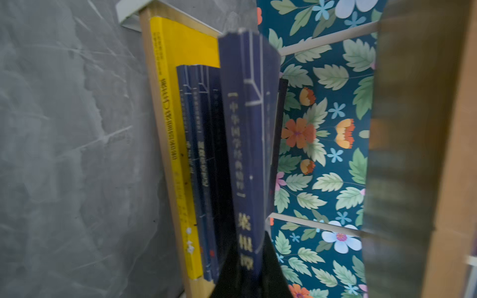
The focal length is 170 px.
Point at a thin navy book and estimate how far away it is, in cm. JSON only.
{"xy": [182, 69], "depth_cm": 12.1}
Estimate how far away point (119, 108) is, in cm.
13.7
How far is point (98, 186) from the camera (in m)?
0.13
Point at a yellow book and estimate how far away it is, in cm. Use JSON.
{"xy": [182, 47], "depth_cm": 12.8}
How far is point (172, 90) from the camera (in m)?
0.12
